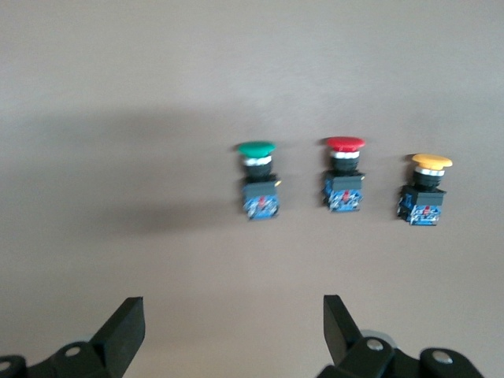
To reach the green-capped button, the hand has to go right.
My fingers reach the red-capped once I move 10.0 centimetres to the right, 8.9 centimetres up and 15.4 centimetres forward.
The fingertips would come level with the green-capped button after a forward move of 14.9 centimetres.
